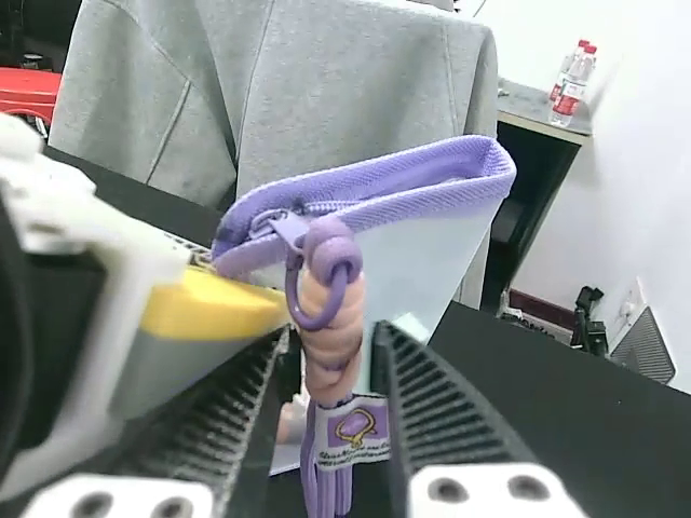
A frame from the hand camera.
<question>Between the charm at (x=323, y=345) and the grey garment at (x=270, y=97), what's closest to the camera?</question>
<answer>charm</answer>
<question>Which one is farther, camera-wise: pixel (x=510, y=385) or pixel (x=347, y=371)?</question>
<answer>pixel (x=510, y=385)</answer>
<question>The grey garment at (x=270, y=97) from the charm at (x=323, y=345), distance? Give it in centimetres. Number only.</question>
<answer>49.3</answer>
